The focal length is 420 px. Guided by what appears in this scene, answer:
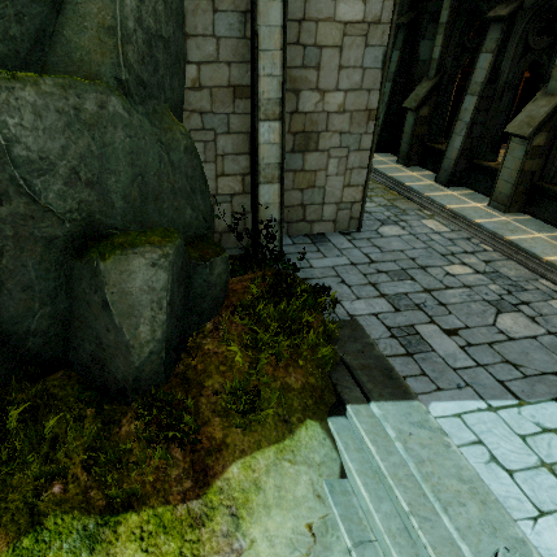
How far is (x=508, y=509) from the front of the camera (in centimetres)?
451

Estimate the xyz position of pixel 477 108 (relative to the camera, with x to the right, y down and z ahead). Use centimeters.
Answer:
(566, -487, 1284)

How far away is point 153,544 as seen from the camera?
4.32 metres

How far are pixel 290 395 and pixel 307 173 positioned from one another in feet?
19.5

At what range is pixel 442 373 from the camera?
6392 millimetres

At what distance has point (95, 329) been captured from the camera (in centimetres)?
526

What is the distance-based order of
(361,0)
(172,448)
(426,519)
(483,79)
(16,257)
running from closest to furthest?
(426,519)
(16,257)
(172,448)
(361,0)
(483,79)

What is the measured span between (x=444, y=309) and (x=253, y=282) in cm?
358

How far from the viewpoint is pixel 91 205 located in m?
4.96

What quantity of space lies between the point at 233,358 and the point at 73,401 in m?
2.32

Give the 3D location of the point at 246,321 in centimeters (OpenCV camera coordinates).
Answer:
(-52, 67, 625)

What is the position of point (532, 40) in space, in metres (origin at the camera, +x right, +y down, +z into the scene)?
(6.52, -6.11, 11.72)

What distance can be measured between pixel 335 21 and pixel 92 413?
857 centimetres

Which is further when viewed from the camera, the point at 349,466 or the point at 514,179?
the point at 514,179

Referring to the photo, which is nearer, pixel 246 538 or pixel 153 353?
pixel 246 538

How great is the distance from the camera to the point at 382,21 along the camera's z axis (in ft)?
29.6

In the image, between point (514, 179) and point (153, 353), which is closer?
point (153, 353)

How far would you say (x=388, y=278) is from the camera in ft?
29.3

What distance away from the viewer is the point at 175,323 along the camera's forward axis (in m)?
5.73

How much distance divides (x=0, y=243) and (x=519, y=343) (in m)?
7.77

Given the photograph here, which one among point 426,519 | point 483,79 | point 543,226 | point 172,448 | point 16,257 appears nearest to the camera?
point 426,519

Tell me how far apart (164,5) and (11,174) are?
322 cm

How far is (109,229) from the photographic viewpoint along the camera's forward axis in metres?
5.26
